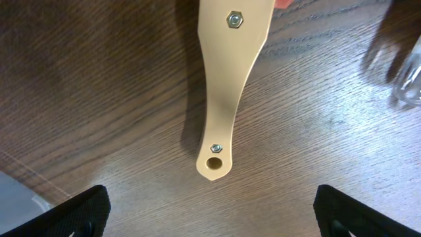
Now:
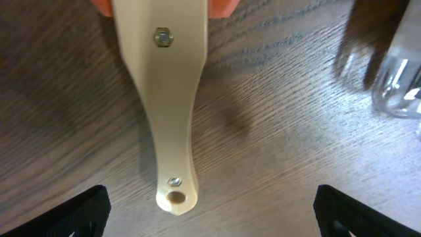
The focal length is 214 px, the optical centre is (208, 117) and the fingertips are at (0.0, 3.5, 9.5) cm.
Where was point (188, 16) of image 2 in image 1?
[259, 4]
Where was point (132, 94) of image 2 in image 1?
[190, 68]
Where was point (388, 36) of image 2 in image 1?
[414, 37]
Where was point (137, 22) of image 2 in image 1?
[217, 5]
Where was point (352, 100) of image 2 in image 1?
[374, 90]
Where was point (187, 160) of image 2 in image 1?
[230, 131]
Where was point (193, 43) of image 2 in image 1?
[258, 27]
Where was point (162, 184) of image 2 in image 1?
[205, 149]
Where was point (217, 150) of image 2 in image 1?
[252, 126]
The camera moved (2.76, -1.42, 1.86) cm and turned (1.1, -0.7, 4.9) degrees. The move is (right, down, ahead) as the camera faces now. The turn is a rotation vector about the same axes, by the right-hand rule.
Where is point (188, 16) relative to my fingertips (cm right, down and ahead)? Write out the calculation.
Match in image 1: (259, 4)
Lens distortion: small
Without the rotation = (259, 4) rotated by (-1.1, 0.7, -4.9) degrees = (252, 5)
Shift in x = 252 - 188 = 64 px
Pixels from centre = 252 - 208 = 44 px
Depth = (focal length · move right - pixels from centre · move ahead) / shift = (214 · 2.76 - 44 · 1.86) / 64 = (590.64 - 81.84) / 64 = 508.8 / 64 = 8.0 cm
Right of the camera = (x - centre x) · depth / focal length = (188 - 208) · 8.0 / 214 = -0.7 cm
Down from the camera = (y - centre y) · depth / focal length = (16 - 117) · 8.0 / 214 = -3.8 cm
Offset = (right, down, depth) - fingertips = (-0.7, -3.8, 8.0) - (0.0, 3.5, 9.5) = (-0.7, -7.3, -1.5) cm
Would closing now pinch that exact spot? no
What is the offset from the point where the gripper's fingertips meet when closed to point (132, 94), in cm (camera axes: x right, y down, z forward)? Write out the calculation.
Match in image 1: (190, 68)
Lens distortion: small
Without the rotation = (190, 68) rotated by (-1.1, 0.7, -4.9) degrees = (189, 74)
Shift in x = 189 - 132 = 57 px
Pixels from centre = 189 - 208 = -19 px
Depth = (focal length · move right - pixels from centre · move ahead) / shift = (214 · 2.76 - (-19) · 1.86) / 57 = (590.64 - (-35.34)) / 57 = 625.98 / 57 = 11.0 cm
Right of the camera = (x - centre x) · depth / focal length = (132 - 208) · 11.0 / 214 = -3.9 cm
Down from the camera = (y - centre y) · depth / focal length = (94 - 117) · 11.0 / 214 = -1.2 cm
Offset = (right, down, depth) - fingertips = (-3.9, -1.2, 11.0) - (0.0, 3.5, 9.5) = (-3.9, -4.7, 1.5) cm
Would closing now pinch that exact spot? no
